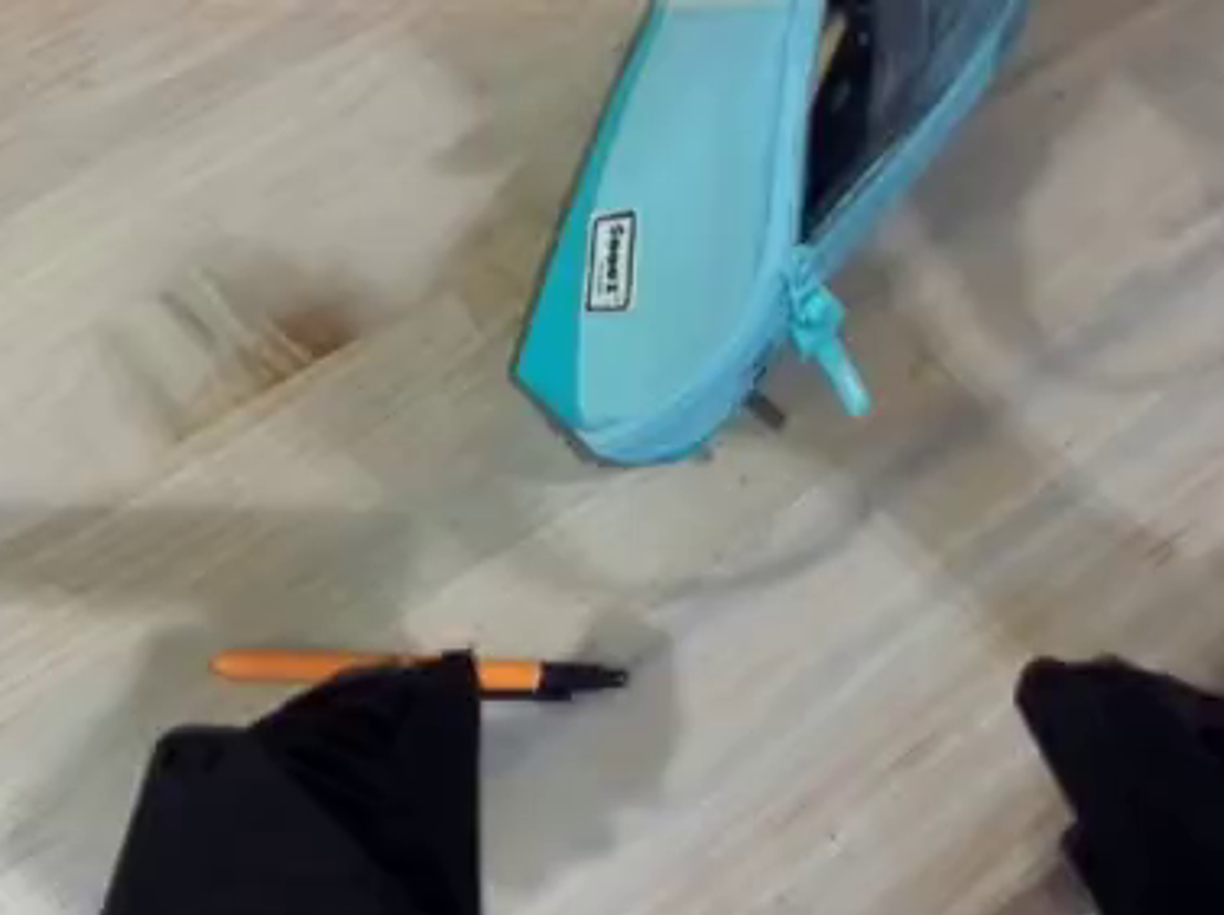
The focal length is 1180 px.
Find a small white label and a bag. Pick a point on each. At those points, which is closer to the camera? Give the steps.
Small white label: at (612, 231), depth ≈ 39.5 cm
Bag: at (748, 173), depth ≈ 35.8 cm
Compare the depths: 35.8 < 39.5
Closer: bag
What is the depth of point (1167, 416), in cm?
50.7
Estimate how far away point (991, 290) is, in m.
0.485
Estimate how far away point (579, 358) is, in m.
0.402
